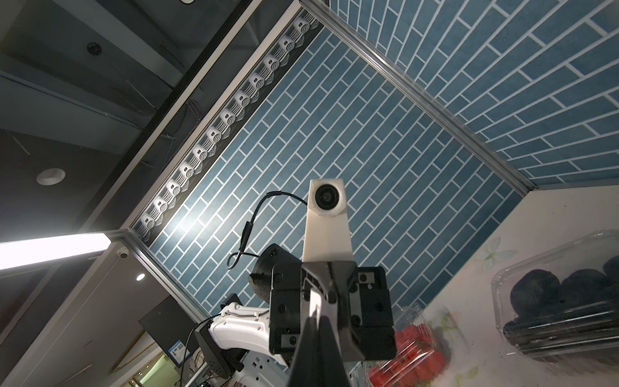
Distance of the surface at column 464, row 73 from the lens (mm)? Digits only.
551
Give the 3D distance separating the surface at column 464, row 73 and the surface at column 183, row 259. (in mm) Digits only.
1017
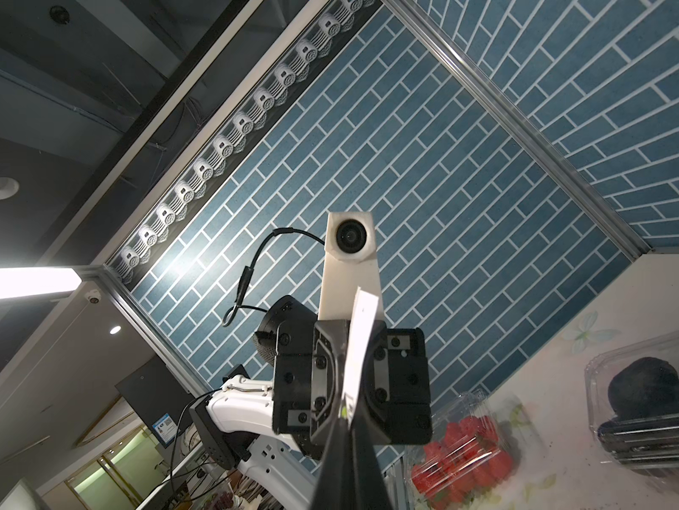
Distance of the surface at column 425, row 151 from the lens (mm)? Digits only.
716
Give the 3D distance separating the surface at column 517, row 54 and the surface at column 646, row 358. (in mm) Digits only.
545
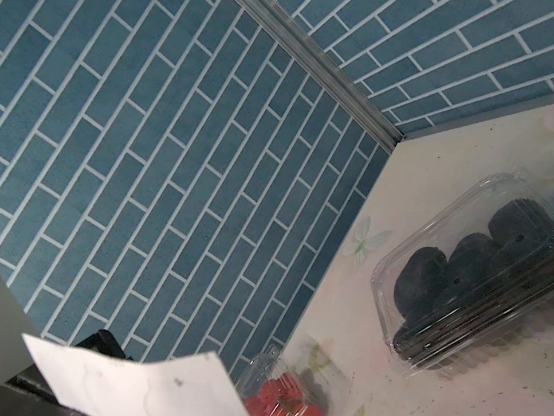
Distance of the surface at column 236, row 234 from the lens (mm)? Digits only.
735
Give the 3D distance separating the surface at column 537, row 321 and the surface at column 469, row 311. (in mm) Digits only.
84
